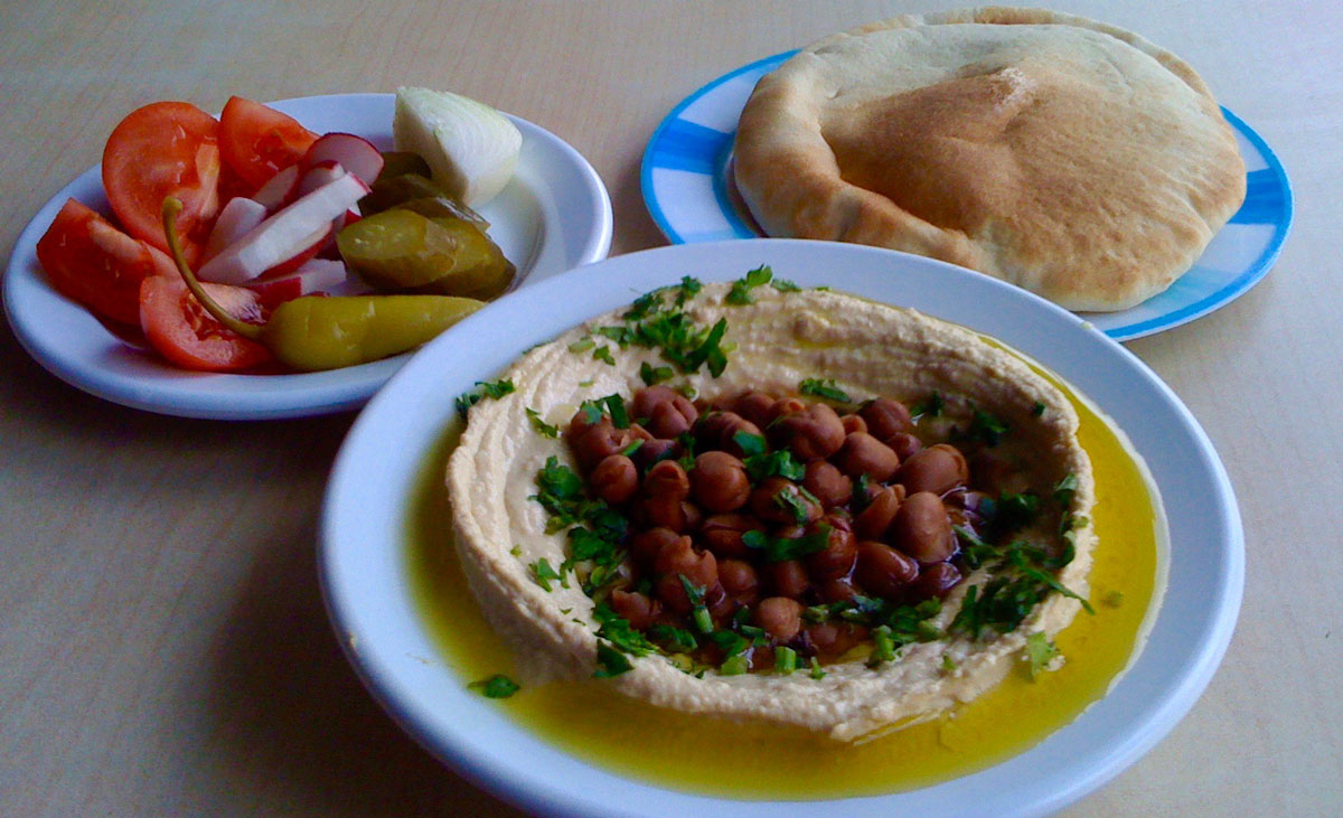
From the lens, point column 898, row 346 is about 340 mm away.
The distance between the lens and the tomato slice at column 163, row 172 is 411 mm.
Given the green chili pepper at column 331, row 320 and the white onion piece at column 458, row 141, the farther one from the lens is the white onion piece.
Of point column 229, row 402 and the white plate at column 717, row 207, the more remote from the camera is the white plate at column 717, row 207.
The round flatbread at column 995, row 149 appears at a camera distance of 416 mm.
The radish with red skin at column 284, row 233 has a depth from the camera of 396 mm.
